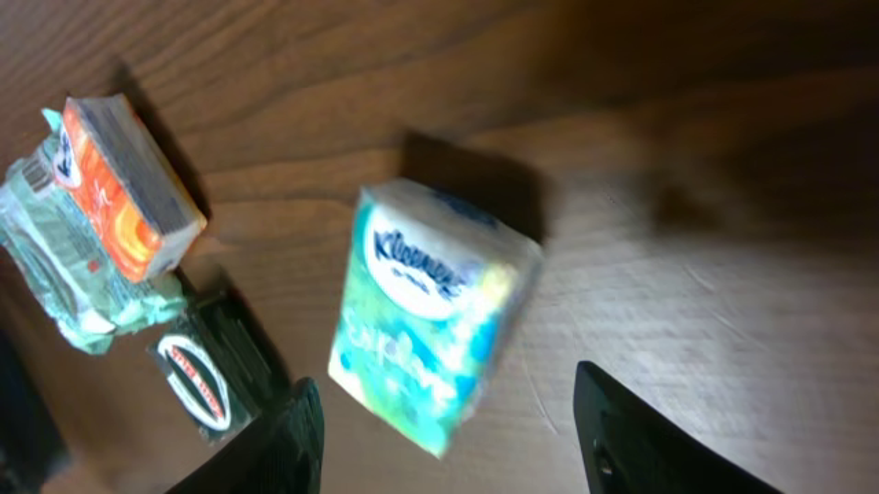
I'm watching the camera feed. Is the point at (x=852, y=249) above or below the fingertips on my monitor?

above

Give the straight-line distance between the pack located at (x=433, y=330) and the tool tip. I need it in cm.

2.8cm

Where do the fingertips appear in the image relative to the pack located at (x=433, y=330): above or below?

below

